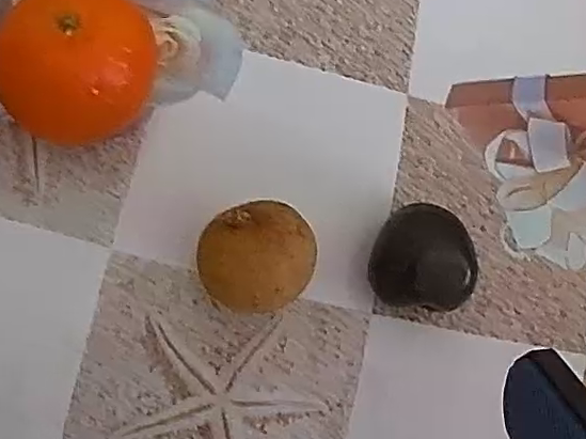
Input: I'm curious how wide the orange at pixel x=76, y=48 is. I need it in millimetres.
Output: 38 mm
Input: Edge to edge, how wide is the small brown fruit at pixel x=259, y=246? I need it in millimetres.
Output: 26 mm
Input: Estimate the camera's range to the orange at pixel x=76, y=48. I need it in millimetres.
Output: 138 mm
